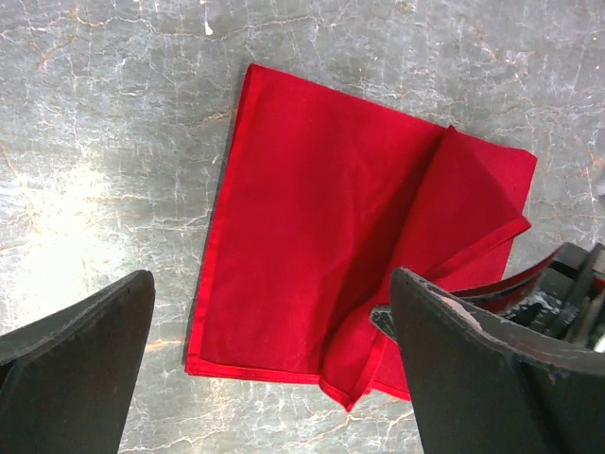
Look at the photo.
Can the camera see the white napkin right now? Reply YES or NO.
NO
